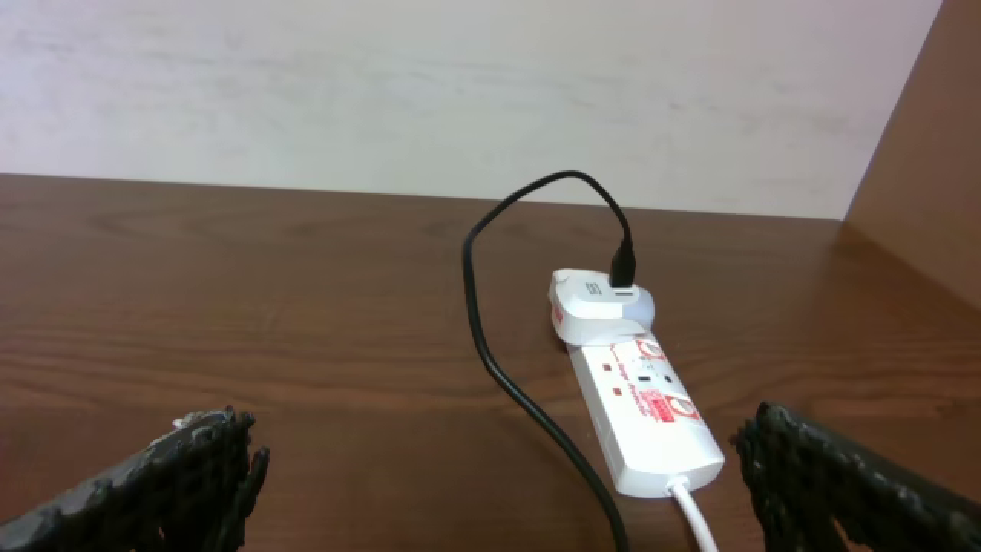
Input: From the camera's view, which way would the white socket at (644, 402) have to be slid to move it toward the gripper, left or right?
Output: left
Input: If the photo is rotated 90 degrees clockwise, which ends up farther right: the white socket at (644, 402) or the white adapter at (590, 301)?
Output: the white adapter
